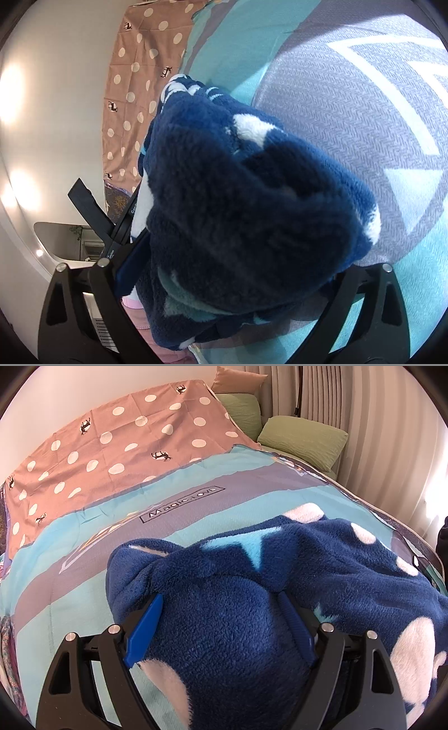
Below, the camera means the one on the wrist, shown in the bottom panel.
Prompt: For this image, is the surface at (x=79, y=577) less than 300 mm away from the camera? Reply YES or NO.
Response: YES

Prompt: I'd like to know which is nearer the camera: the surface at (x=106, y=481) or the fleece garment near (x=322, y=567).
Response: The fleece garment near (x=322, y=567)

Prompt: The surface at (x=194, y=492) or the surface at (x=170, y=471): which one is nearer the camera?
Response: The surface at (x=194, y=492)

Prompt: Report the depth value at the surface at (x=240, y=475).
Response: 405 mm

